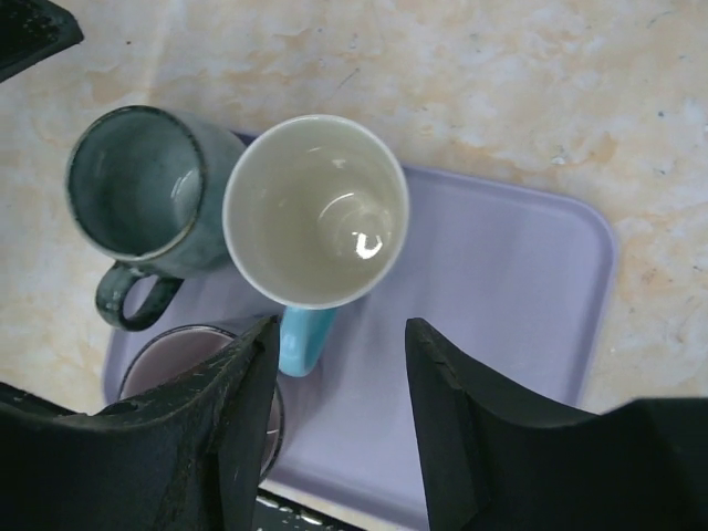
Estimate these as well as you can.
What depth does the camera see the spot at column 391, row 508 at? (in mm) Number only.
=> 276
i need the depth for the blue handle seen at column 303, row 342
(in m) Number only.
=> 0.193
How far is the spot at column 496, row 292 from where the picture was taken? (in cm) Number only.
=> 26.9
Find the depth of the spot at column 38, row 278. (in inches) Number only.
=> 13.0
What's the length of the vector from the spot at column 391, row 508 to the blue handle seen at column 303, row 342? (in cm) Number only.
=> 15.4
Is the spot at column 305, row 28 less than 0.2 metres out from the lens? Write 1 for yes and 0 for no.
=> 0
